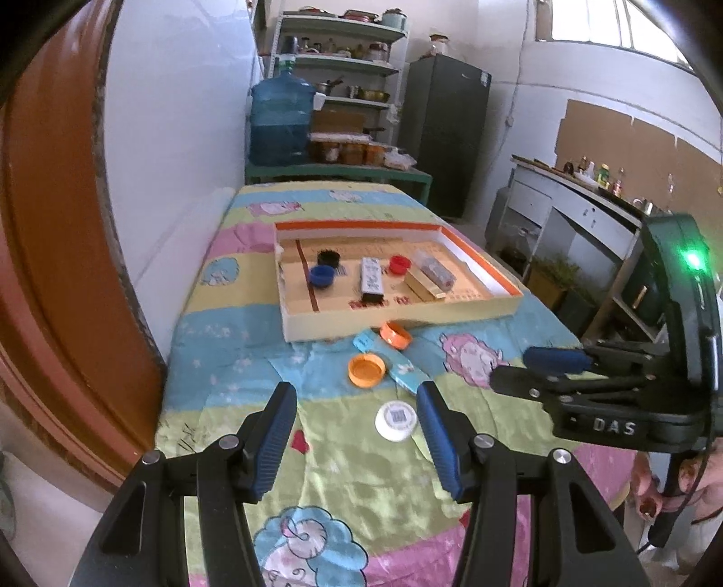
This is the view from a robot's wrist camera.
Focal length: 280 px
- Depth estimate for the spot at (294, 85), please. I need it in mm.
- About 773 millimetres
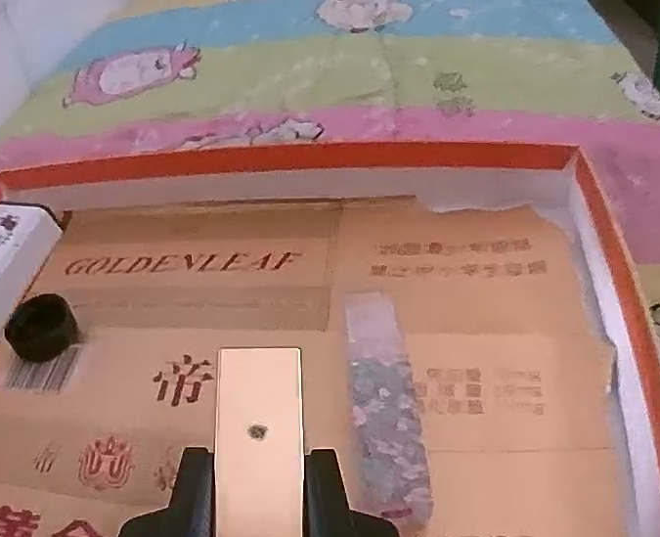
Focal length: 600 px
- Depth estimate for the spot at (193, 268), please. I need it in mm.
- About 264 millimetres
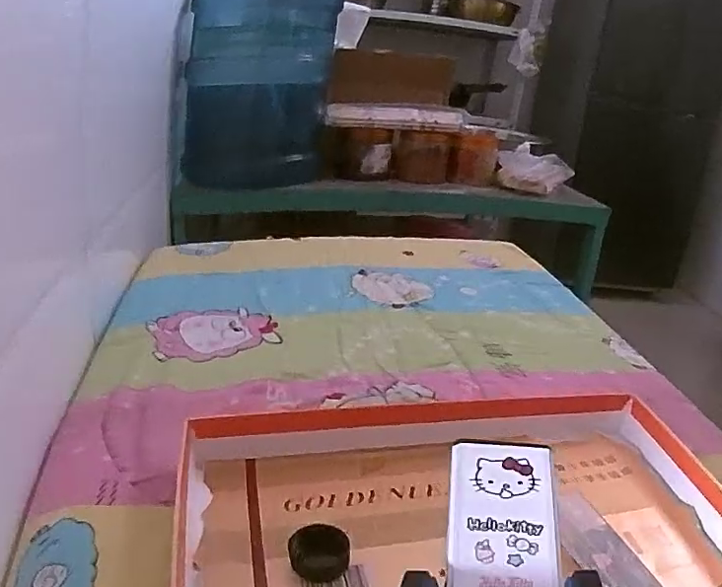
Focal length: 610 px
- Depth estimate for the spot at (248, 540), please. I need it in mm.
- About 289 millimetres
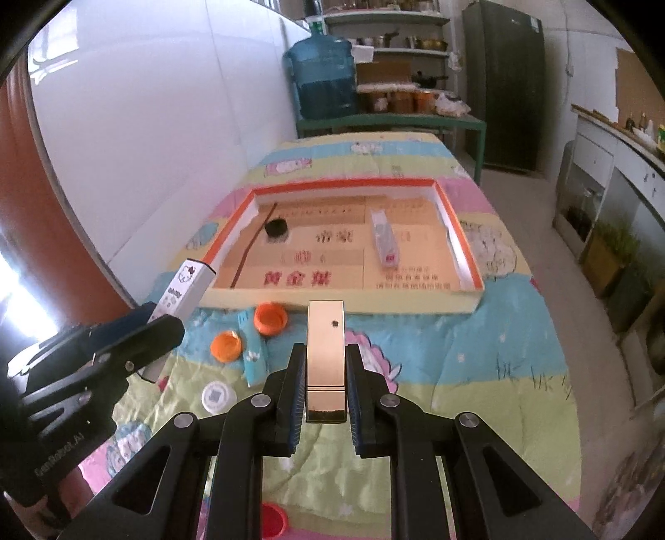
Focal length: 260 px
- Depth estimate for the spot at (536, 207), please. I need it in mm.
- About 1226 millimetres
